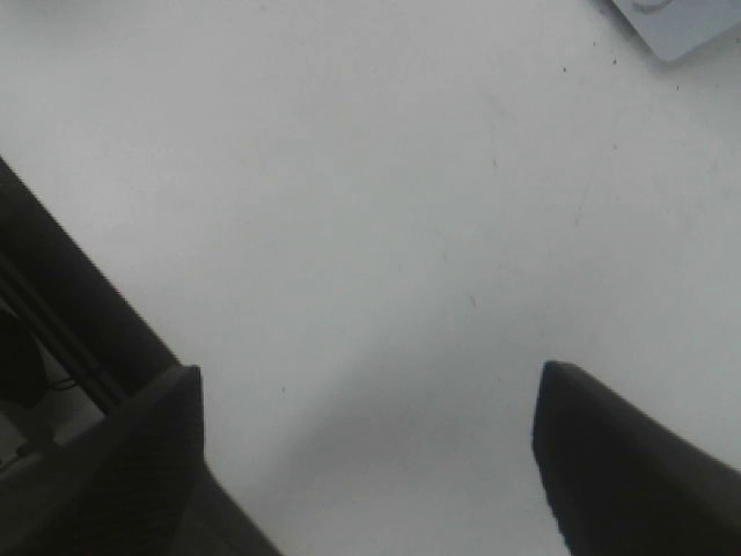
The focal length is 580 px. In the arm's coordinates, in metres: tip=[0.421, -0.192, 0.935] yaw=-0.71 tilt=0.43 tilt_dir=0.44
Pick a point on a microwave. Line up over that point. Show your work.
Microwave: pixel (682, 23)
Spot straight below the gripper: (295, 321)
Gap right in the image ≈ 0.200 m
Gap up in the image ≈ 0.160 m
Image right, in the arm's axes = (cos(yaw), sin(yaw)) = (cos(-0.71), sin(-0.71)) = (0.758, -0.652)
Image up, in the arm's axes = (-sin(yaw), cos(yaw)) = (0.652, 0.758)
Move = gap right · image right + gap up · image up = 0.200 · (0.758, -0.652) + 0.160 · (0.652, 0.758) = (0.256, -0.009) m
Target = tip + move = (0.421, -0.192) + (0.256, -0.009) = (0.677, -0.201) m
Distance to move = √(0.256² + (-0.009)²) = 0.256 m
Already lined up (within 0.02 m)? 0.256 ≥ 0.02, so no
